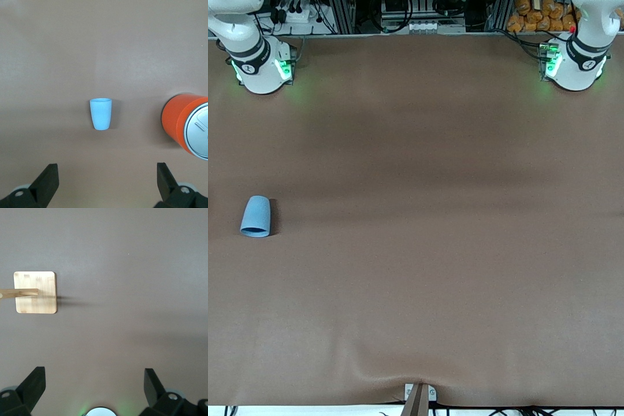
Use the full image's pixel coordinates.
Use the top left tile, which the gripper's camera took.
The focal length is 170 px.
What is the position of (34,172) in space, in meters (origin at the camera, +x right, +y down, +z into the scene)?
(-0.282, 0.279, 0.702)

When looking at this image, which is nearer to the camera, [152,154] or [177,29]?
[177,29]

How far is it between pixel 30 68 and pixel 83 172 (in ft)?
1.489

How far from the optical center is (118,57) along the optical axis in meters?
0.619

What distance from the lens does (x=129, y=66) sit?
0.620 metres

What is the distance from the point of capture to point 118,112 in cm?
64.4

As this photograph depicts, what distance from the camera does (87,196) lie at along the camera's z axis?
27.43 inches

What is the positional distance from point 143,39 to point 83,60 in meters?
0.233

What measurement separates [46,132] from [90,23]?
17.54 inches

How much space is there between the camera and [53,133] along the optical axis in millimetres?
675

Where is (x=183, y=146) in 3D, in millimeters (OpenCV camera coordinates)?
(230, 123, 467)

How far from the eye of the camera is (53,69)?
25.40 inches

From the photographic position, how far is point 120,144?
25.95 inches

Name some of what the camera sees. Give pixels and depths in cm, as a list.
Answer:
- cup (101, 114): 57.8 cm
- can (201, 125): 42.7 cm

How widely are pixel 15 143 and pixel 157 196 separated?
614 mm

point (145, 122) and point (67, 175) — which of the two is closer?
point (145, 122)

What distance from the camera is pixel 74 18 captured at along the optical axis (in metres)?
0.617
